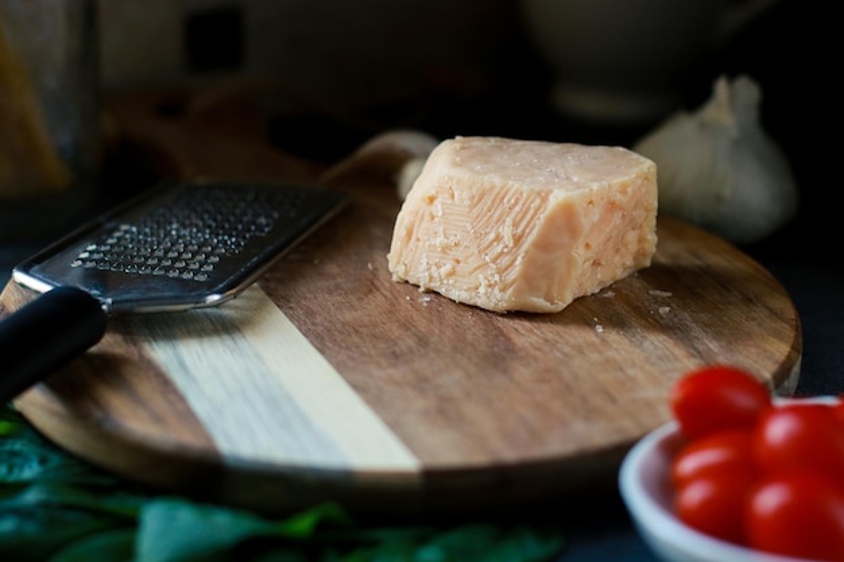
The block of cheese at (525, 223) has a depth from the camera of 510 millimeters.
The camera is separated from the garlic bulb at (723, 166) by 608 millimeters.
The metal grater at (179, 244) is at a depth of 542 millimeters.
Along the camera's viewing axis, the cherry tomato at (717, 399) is 419 millimeters out.
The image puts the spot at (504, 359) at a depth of 487 millimeters.
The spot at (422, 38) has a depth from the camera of 823 millimeters.
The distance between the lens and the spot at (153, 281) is 513 millimeters.
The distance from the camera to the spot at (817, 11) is 727 millimeters.
